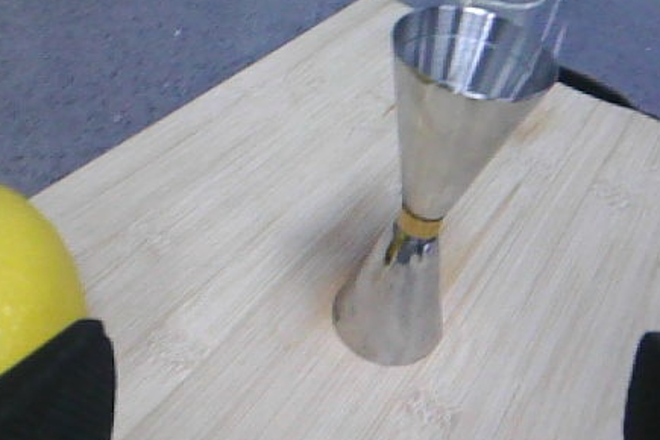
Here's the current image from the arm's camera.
1. Which way and how far, horizontally and vertically, to line the fingers up with the jigger at pixel (457, 43)? In cm, please. Leave out the unit. Positive means right and down.
[+2.6, -2.7]
2. The wooden board at pixel (217, 229) is to the right of the end effector, true?
No
3. Still short of the wooden board at pixel (217, 229) after the jaws advance 31 cm straight ahead?
No
